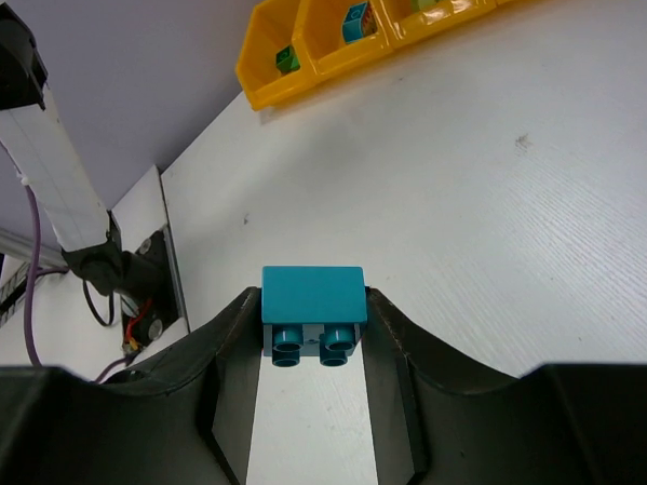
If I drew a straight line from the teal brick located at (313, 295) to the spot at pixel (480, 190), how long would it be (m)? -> 0.317 meters
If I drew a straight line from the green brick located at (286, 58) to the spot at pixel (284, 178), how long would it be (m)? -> 0.218 meters
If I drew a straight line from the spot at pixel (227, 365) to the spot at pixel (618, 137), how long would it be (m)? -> 0.382 meters
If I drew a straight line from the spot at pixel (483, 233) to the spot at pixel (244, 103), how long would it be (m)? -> 0.511 meters
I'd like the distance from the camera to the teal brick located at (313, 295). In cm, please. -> 12.7 centimeters
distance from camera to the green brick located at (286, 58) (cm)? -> 66.3 centimeters
